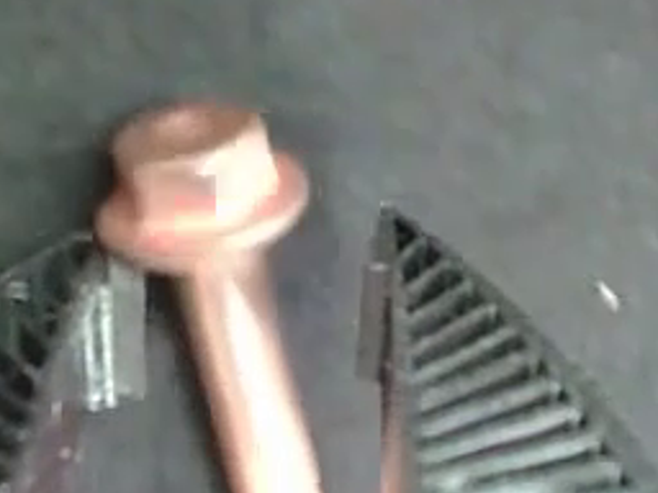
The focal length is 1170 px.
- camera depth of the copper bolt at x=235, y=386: 5 inches.
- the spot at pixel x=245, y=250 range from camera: 5 inches.
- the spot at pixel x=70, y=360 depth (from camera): 4 inches.
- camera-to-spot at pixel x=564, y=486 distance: 4 inches.
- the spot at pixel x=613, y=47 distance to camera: 6 inches.
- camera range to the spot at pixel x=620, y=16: 6 inches.
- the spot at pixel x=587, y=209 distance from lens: 6 inches.
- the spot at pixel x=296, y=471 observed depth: 6 inches.
